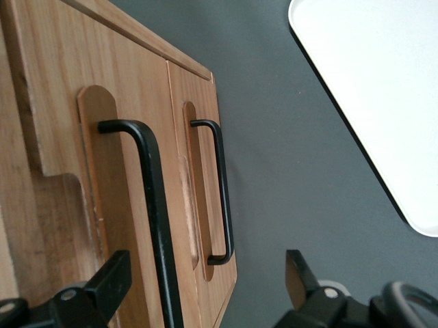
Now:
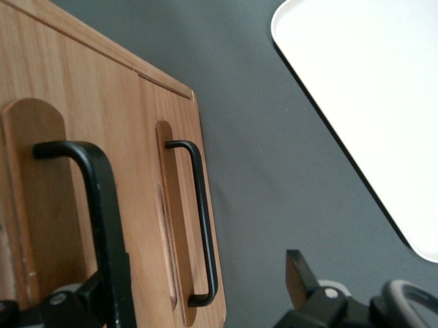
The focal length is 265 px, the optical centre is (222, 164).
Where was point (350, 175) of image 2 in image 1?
[355, 155]
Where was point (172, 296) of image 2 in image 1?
[193, 255]
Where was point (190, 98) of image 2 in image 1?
[209, 80]
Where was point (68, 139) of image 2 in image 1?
[118, 117]
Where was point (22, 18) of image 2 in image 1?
[86, 19]
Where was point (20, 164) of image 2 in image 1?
[90, 137]
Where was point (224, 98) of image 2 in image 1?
[241, 80]
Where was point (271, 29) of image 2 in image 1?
[288, 14]
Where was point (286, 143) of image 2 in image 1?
[297, 124]
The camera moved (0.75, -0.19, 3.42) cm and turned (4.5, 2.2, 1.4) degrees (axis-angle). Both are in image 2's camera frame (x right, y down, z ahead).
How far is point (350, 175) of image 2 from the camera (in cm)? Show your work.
Same point in image 1: (355, 155)
Lens distortion: small
With the camera's turn undone = (355, 155) rotated by (-4.5, -2.2, -1.4) degrees = (342, 173)
Disparity in x = 342 - 350 = -8 px, too small to triangulate
Depth: about 34.5 cm
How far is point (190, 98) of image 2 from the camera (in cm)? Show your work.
Same point in image 1: (209, 80)
Lens distortion: small
With the camera's turn undone = (209, 80) rotated by (-4.5, -2.2, -1.4) degrees = (197, 103)
Disparity in x = 197 - 190 = 7 px, too small to triangulate
Depth: about 36.6 cm
